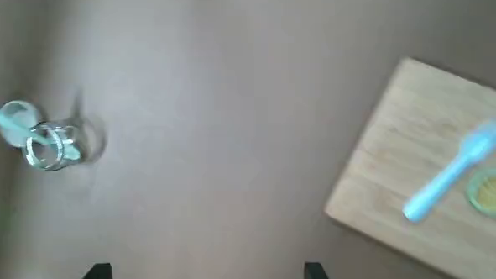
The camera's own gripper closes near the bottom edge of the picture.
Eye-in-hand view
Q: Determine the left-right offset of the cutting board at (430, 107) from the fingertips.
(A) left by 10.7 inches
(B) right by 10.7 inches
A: (B)
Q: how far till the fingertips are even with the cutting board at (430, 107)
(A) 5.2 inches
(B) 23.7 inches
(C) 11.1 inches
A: (C)
